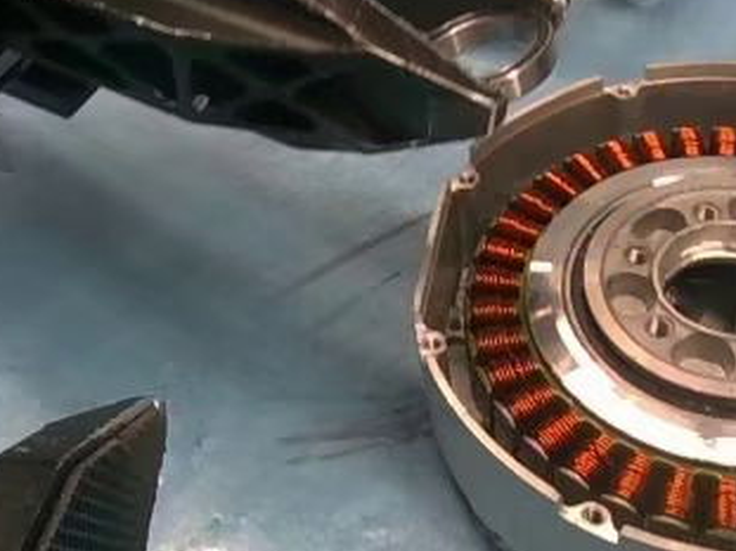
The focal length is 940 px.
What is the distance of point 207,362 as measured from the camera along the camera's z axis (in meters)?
0.180

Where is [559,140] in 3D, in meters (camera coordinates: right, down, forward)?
(0.034, -0.023, 0.167)

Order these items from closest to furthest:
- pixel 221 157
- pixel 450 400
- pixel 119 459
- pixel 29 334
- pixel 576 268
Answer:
pixel 119 459
pixel 450 400
pixel 576 268
pixel 29 334
pixel 221 157

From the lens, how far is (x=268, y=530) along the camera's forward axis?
0.506ft

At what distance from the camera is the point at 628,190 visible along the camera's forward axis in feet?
0.511

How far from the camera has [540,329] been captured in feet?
0.463

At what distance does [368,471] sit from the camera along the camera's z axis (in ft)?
0.524

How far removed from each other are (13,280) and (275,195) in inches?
2.36

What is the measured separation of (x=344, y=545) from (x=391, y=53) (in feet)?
0.265

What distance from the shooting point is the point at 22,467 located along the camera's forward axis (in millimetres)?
76

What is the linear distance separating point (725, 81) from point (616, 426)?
0.071m

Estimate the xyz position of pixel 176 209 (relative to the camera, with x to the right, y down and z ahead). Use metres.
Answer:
(-0.043, -0.014, 0.210)

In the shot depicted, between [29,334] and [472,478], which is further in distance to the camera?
[29,334]

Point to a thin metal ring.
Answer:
[512, 43]

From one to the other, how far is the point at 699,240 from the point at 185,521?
0.314 ft

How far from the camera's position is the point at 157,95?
0.130 metres

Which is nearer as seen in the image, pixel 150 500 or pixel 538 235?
pixel 150 500

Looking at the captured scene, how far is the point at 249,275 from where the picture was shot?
0.194 meters
